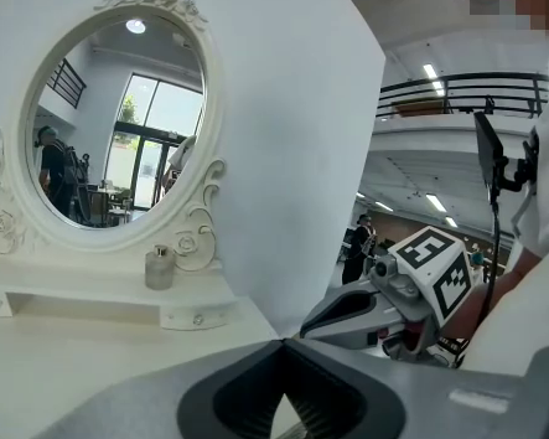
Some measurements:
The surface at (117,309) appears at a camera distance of 32.1 centimetres.
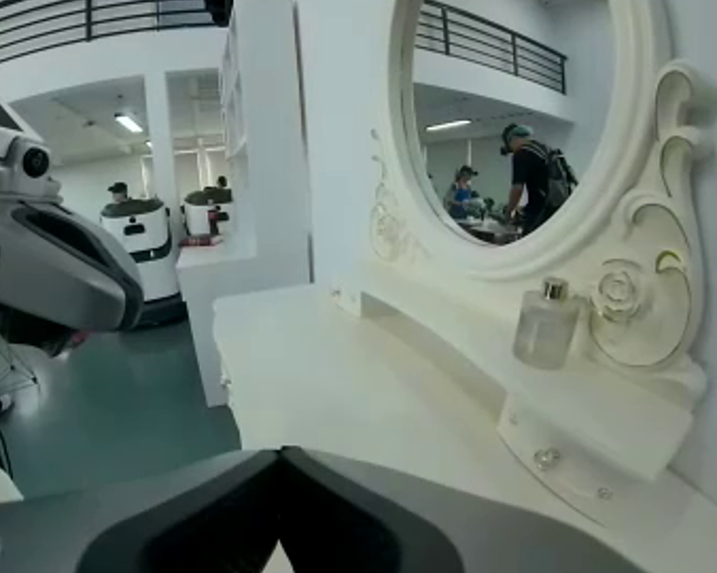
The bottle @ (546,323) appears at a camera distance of 35.8 centimetres.
